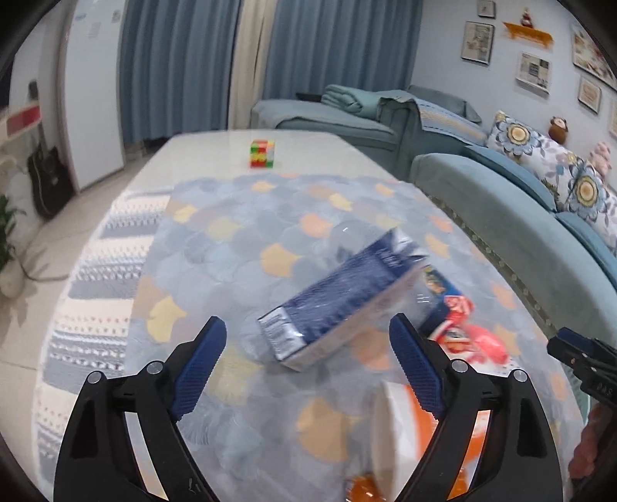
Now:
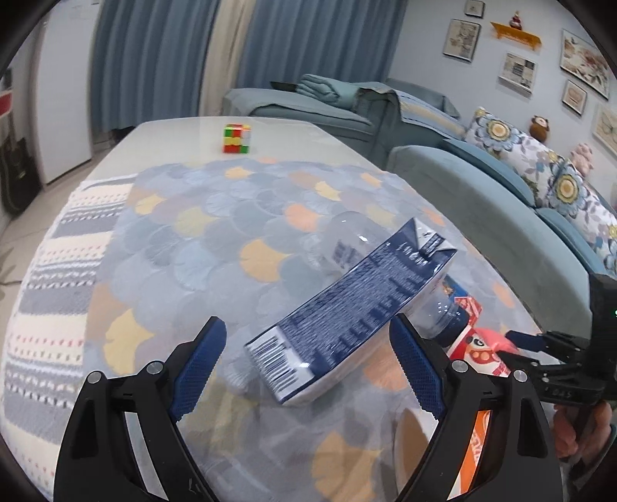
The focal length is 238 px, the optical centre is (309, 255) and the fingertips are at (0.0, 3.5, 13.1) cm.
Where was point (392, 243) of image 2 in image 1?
[373, 249]
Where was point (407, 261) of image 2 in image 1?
[382, 263]
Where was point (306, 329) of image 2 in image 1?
[303, 309]
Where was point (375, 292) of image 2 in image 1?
[356, 285]
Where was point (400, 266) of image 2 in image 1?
[376, 267]
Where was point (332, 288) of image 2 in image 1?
[324, 281]
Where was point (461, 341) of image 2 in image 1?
[440, 333]
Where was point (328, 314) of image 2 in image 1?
[319, 300]
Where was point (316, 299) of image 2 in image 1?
[311, 288]
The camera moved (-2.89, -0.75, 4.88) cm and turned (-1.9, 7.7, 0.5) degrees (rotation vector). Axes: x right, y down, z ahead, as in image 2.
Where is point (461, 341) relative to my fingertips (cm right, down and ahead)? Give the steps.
Match in image 1: (440, 333)
Lens distortion: too large to triangulate
Estimated depth: about 14.7 cm
Right of the camera: about 11.7 cm
Down from the camera: about 6.6 cm
From the fingertips = (right, down, depth) - fingertips = (11.7, 6.6, 14.7) - (0.0, 3.5, 13.1) = (11.7, 3.1, 1.6) cm
Would the fingertips close on that exact spot? no
